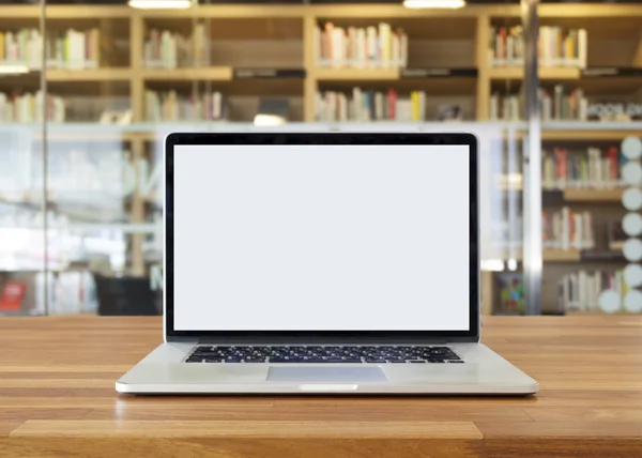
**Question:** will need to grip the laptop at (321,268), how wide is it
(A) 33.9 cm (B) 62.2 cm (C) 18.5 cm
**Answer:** (A)

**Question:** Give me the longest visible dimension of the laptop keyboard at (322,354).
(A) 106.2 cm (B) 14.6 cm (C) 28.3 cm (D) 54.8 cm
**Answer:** (C)

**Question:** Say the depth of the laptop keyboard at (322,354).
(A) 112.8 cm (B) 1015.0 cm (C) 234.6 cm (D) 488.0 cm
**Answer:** (A)

